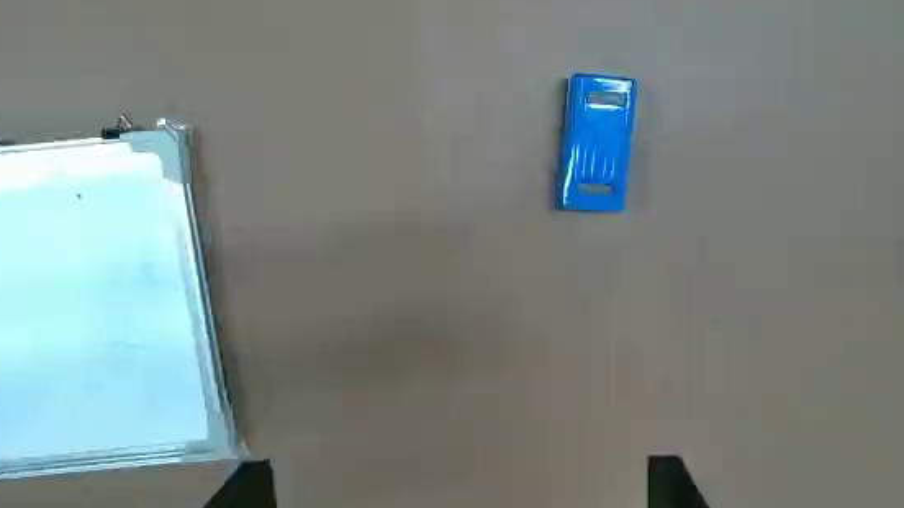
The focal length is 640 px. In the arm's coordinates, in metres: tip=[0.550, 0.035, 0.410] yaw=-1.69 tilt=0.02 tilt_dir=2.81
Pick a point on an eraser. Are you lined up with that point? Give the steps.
Eraser: pixel (598, 140)
Spot straight below the gripper: (495, 239)
Gap right in the image ≈ 0.084 m
Gap up in the image ≈ 0.084 m
Image right, in the arm's axes = (cos(yaw), sin(yaw)) = (cos(-1.69), sin(-1.69)) = (-0.119, -0.993)
Image up, in the arm's axes = (-sin(yaw), cos(yaw)) = (0.993, -0.119)
Move = gap right × image right + gap up × image up = 0.084 × (-0.119, -0.993) + 0.084 × (0.993, -0.119) = (0.073, -0.093) m
Goal = tip + move = (0.550, 0.035) + (0.073, -0.093) = (0.623, -0.058) m
Length of the move = √(0.073² + (-0.093)²) = 0.118 m
Lined up (within 0.02 m)? 0.118 ≥ 0.02, so no
